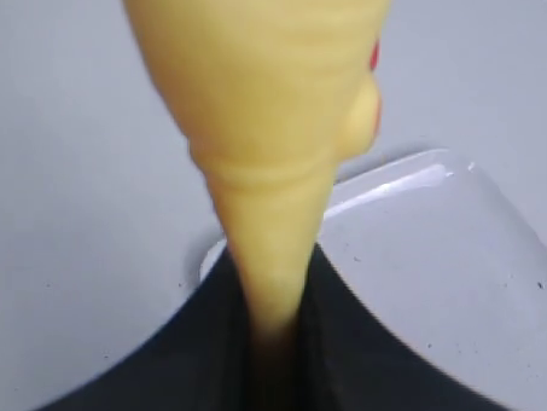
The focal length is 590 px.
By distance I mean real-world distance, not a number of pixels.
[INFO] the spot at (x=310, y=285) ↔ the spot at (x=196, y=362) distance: 29 millimeters.
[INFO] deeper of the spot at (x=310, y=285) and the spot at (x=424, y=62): The spot at (x=424, y=62).
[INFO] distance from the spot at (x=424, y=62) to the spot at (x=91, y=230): 314 millimeters.
